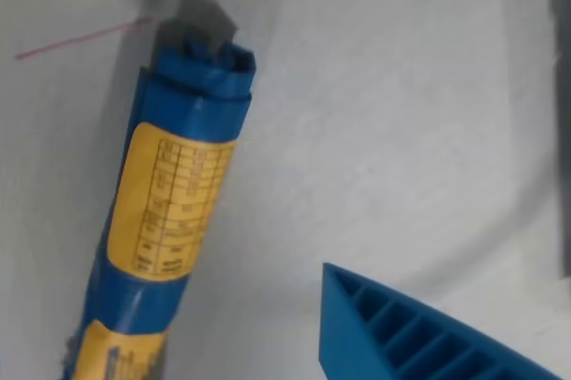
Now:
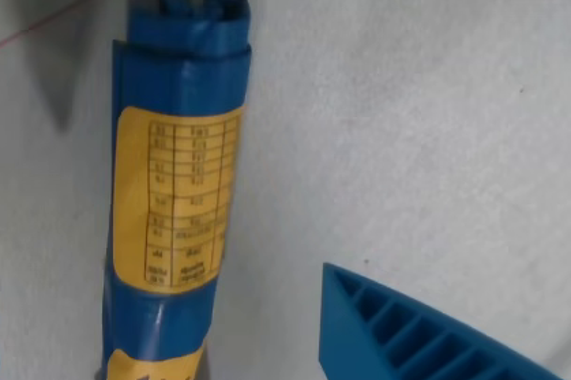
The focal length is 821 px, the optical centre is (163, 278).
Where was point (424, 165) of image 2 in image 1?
[372, 212]
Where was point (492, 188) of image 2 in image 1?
[423, 241]
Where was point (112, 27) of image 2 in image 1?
[141, 55]
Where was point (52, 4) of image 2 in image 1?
[94, 26]
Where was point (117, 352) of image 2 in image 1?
[96, 322]
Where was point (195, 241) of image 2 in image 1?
[179, 241]
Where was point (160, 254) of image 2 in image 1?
[149, 246]
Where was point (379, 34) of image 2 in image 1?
[354, 100]
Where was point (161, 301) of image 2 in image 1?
[141, 286]
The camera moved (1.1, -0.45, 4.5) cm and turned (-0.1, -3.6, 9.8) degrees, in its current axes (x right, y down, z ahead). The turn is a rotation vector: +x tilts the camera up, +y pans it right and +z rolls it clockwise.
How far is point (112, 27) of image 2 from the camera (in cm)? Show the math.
Match in image 1: (141, 55)
Lens distortion: small
Corrected for the turn = (141, 55) rotated by (0.1, 3.6, -9.8) degrees = (155, 56)
Disparity in x = 155 − 112 = 43 px
Pixels from centre = 155 − 163 = -8 px
Depth = (focal length × move right − pixels from centre × move ahead) / disparity = (821 × 1.1 − (-8) × 4.5) / 43 = (903.1 − (-36)) / 43 = 939.1 / 43 = 21.8 cm
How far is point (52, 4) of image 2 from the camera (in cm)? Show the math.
Match in image 1: (94, 26)
Lens distortion: small
Corrected for the turn = (94, 26) rotated by (0.1, 3.6, -9.8) degrees = (104, 37)
Disparity in x = 104 − 52 = 52 px
Pixels from centre = 104 − 163 = -59 px
Depth = (focal length × move right − pixels from centre × move ahead) / disparity = (821 × 1.1 − (-59) × 4.5) / 52 = (903.1 − (-265.5)) / 52 = 1168.6 / 52 = 22.5 cm
